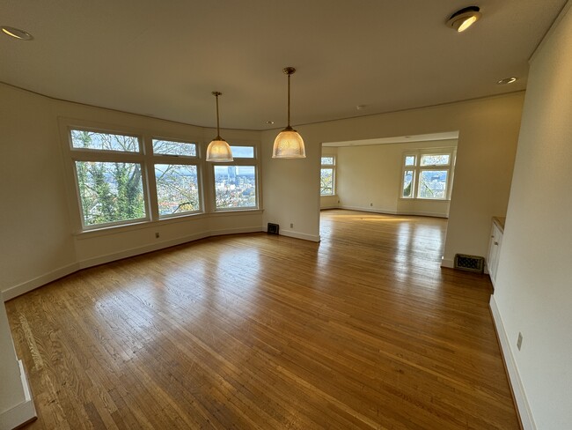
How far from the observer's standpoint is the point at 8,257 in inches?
119

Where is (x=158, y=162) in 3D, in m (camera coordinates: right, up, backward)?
(-2.67, 1.10, -4.87)

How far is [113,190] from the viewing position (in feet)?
14.2

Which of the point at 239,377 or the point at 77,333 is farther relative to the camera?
the point at 77,333

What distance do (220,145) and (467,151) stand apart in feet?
12.3

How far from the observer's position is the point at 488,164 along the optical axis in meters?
3.52

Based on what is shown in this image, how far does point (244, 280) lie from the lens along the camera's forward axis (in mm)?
3564

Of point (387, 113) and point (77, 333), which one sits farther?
point (387, 113)

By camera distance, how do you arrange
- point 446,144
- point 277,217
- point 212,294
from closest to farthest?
point 212,294 → point 277,217 → point 446,144

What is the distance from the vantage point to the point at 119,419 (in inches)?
60.5

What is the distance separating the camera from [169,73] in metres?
2.60

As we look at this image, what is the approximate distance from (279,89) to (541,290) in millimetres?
3191

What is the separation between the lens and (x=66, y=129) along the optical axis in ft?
11.9

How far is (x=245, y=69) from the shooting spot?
98.6 inches

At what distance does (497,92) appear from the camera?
3219 millimetres

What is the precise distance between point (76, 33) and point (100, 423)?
286 centimetres

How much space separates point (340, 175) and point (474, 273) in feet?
24.4

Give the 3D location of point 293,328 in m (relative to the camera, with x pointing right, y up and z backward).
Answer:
(0.08, -1.20, -2.46)

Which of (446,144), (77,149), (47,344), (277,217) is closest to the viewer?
(47,344)

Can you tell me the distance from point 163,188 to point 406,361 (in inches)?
202

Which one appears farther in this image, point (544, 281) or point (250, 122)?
point (250, 122)

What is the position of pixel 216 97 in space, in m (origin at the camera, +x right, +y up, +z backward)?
(-1.02, 1.71, -3.39)

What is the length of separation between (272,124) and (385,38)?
371cm
